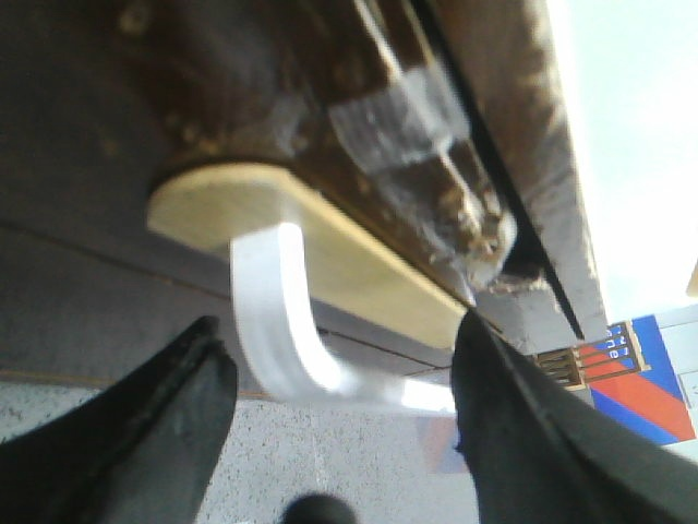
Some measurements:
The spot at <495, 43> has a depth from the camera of 0.076 metres.
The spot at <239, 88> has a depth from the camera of 0.074 metres.
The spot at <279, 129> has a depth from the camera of 0.083 metres.
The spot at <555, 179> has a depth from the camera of 0.115 metres.
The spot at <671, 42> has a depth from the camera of 0.086 metres.
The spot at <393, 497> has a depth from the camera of 0.481 metres.
